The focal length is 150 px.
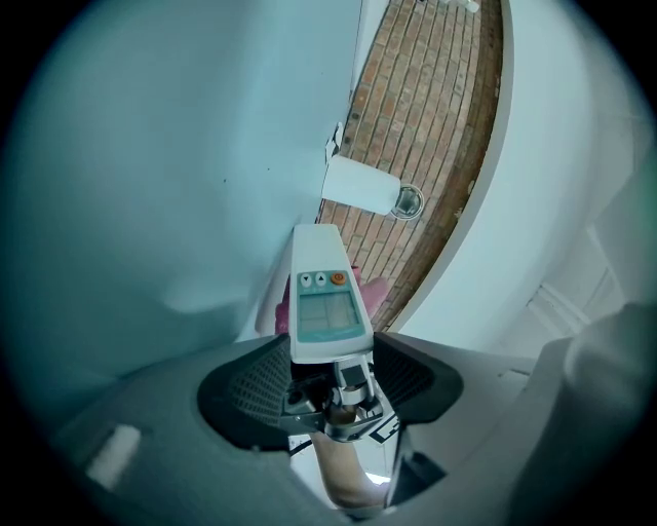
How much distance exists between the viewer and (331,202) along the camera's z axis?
0.681 metres

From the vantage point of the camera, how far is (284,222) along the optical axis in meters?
0.154

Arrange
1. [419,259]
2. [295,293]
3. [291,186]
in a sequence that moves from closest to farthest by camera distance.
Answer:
1. [295,293]
2. [291,186]
3. [419,259]

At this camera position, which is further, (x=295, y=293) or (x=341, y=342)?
(x=295, y=293)

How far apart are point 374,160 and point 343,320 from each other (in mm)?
700

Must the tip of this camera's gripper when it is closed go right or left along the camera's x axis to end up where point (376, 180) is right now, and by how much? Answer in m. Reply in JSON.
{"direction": "right", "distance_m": 0.122}

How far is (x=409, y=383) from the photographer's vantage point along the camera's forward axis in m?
0.057

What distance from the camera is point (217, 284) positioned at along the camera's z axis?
2.37 inches

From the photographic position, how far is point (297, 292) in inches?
4.26

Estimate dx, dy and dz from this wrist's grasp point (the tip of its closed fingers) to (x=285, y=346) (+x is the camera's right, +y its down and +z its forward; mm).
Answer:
(-34, -3, -30)

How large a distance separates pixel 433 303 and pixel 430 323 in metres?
0.196

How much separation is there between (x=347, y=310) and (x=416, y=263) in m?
0.863

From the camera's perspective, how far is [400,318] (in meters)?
0.911

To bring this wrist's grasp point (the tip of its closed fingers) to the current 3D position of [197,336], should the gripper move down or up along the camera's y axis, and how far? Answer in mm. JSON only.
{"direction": "up", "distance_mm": 21}

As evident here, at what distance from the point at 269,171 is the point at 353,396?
0.197 m

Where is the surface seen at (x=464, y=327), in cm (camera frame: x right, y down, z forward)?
(102.6, 52.4, 91.6)

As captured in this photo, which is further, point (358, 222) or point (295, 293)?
point (358, 222)

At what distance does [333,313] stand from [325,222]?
0.661 metres

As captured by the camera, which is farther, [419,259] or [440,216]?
[419,259]

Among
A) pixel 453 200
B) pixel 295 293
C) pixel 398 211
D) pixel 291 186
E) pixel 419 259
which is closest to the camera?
pixel 295 293

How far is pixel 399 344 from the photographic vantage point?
0.230 feet

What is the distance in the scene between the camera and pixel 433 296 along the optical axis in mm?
761

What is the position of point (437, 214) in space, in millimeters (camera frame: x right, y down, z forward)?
(543, -228, 681)

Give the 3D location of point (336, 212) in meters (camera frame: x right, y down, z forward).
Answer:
(0.025, -0.218, 0.700)

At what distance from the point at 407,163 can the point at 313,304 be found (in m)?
0.748

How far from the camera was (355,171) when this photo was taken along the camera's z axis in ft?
1.312

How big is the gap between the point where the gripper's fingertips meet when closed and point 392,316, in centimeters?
108.4
